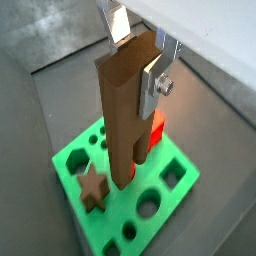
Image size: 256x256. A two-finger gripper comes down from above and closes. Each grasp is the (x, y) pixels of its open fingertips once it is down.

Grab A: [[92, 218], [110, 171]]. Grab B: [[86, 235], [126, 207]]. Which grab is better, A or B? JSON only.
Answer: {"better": "A", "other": "misses"}

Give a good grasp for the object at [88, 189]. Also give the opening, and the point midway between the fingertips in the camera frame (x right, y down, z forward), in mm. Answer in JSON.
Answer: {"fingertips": [[76, 204], [112, 177]], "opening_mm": 75, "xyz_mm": [-56, 87, 294]}

